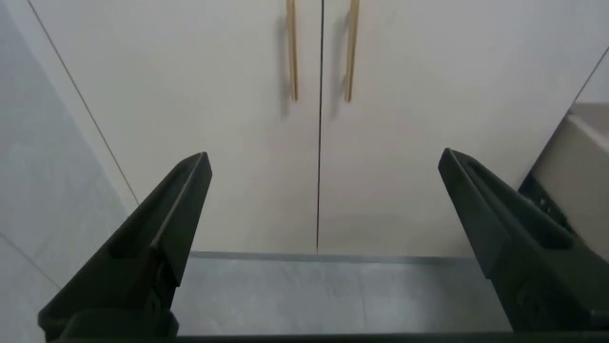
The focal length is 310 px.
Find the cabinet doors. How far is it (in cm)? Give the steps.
Location: (428, 142)
Edge pixels: (323, 128), (556, 128)
Size in pixels = 556 - 323 = 233 px
True size ≈ 39.9 cm
Depth = focal length × true size / size in pixels = 310 × 39.9 / 233 = 53.1 cm
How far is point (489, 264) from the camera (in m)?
0.092
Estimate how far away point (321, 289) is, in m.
0.834
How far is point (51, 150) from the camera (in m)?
0.488
